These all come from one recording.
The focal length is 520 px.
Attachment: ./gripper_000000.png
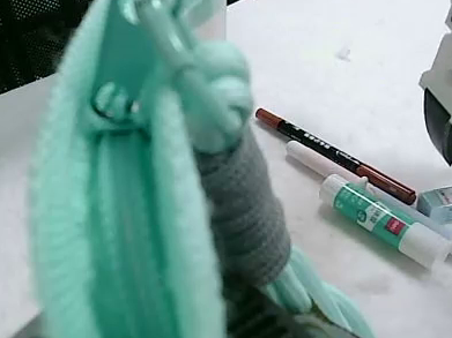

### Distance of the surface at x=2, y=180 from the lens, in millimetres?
391

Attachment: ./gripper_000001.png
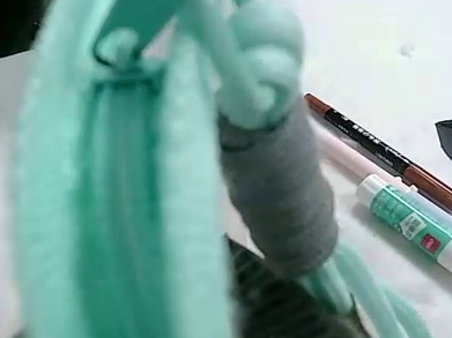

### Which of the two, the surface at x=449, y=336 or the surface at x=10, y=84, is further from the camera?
surface at x=10, y=84

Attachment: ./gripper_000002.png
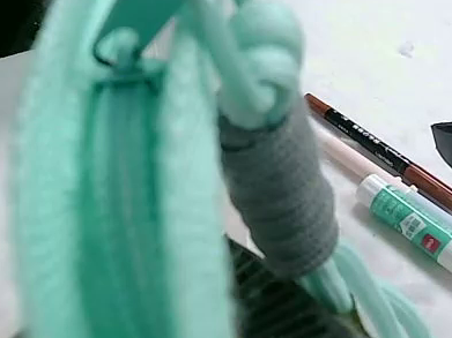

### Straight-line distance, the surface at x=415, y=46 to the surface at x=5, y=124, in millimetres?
383

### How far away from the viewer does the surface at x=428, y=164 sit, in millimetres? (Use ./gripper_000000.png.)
397

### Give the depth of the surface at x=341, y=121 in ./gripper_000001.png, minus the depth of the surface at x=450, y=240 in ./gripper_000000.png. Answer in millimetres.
78

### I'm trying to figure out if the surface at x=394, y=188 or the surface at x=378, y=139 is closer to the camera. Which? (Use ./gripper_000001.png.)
surface at x=394, y=188

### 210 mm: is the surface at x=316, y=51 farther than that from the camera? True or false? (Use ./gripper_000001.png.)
True

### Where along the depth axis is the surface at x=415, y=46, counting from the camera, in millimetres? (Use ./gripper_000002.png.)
503

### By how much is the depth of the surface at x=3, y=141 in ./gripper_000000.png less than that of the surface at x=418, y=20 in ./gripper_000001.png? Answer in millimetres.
103

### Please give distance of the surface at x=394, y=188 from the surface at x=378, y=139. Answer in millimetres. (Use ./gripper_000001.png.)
72

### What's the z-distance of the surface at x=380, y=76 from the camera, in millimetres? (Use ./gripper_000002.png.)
473

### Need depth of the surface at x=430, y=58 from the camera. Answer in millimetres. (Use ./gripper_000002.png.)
487

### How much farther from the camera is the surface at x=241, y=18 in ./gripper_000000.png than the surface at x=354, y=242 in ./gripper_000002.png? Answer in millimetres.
250

